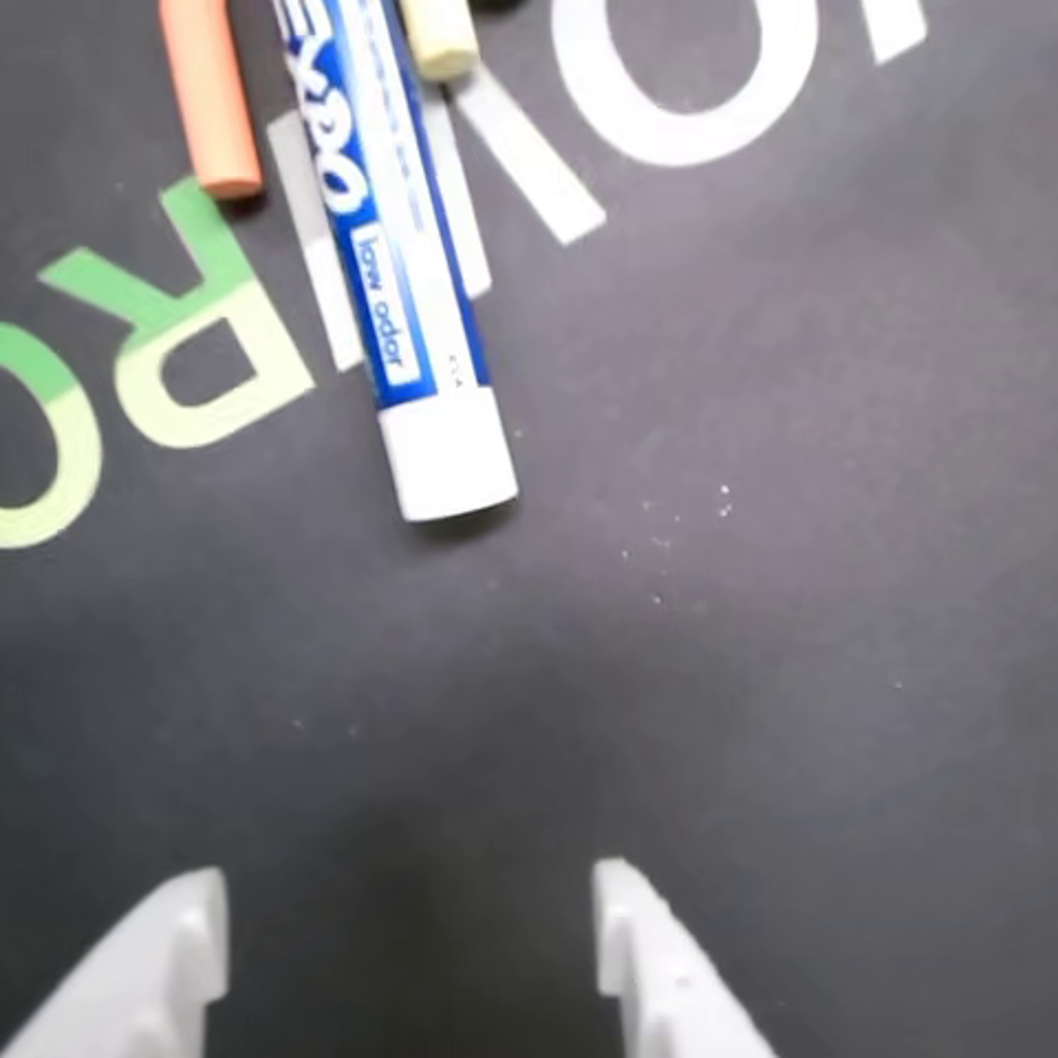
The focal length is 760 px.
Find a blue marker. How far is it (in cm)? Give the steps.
Position in the image: (347, 56)
Endpoints: (343, 263), (447, 237)
Size in pixels = sqrt((447 - 343)^2 + (263 - 237)^2) = 107 px
Real size: about 1.5 cm
Distance = focal length * real size / size in pixels = 760 * 1.5 / 107 = 10.7 cm
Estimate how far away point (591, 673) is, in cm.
13.5
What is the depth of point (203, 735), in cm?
14.4
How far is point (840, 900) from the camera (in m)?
0.14
